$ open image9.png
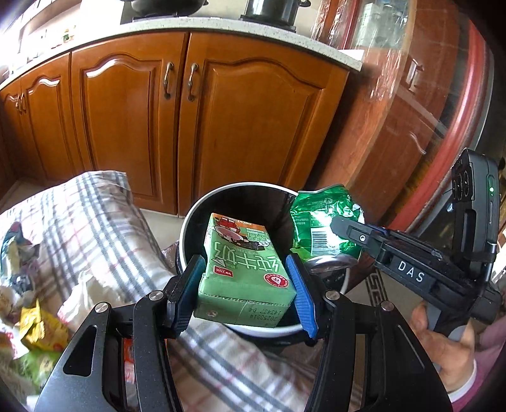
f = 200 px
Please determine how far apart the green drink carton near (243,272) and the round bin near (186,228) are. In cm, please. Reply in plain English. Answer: Taking depth into account, the green drink carton near (243,272) and the round bin near (186,228) are 13.0 cm apart.
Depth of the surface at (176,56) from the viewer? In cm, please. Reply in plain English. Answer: Relative to the camera, the surface at (176,56) sits at a depth of 37.9 cm.
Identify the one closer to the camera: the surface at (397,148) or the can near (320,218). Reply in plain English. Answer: Comparing how far the surface at (397,148) and the can near (320,218) are from the camera, the nearer is the can near (320,218).
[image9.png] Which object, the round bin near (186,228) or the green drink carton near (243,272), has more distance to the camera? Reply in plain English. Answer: When the round bin near (186,228) and the green drink carton near (243,272) are compared by camera distance, the farther is the round bin.
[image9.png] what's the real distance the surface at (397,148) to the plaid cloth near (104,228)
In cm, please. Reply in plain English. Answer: A straight line from the surface at (397,148) to the plaid cloth near (104,228) would be 64.3 cm long.
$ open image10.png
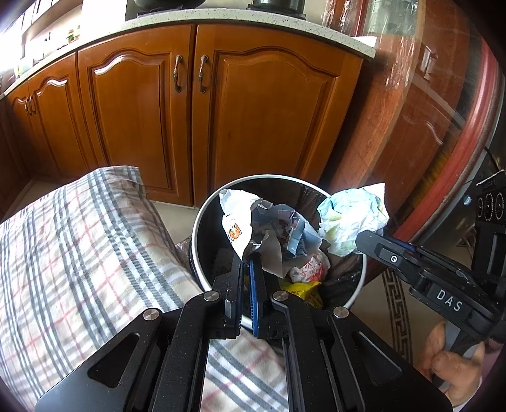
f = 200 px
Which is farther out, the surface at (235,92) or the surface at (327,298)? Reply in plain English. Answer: For the surface at (235,92) versus the surface at (327,298), the deeper object is the surface at (235,92).
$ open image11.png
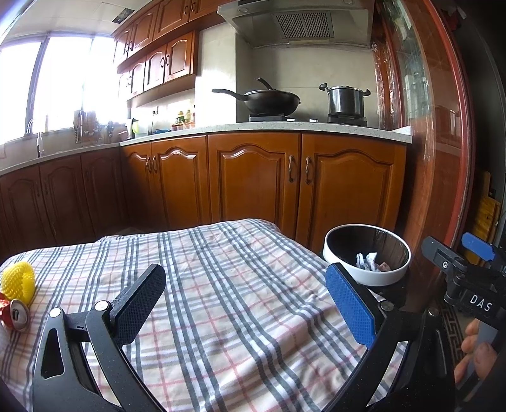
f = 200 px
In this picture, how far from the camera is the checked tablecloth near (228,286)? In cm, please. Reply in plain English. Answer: From the look of it, the checked tablecloth near (228,286) is 28.9 cm from the camera.
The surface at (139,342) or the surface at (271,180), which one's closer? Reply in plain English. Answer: Of the surface at (139,342) and the surface at (271,180), the one nearer the lens is the surface at (139,342).
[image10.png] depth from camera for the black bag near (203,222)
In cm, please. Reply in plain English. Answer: The depth of the black bag near (203,222) is 20.7 cm.
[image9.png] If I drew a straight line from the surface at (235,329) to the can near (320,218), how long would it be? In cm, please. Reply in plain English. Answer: The direct distance between the surface at (235,329) and the can near (320,218) works out to 13.0 cm.
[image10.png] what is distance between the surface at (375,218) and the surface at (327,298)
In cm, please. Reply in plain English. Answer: The Euclidean distance from the surface at (375,218) to the surface at (327,298) measures 13.6 cm.
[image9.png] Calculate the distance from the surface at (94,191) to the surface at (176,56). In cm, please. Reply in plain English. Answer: Straight-line distance, the surface at (94,191) to the surface at (176,56): 41.2 cm.
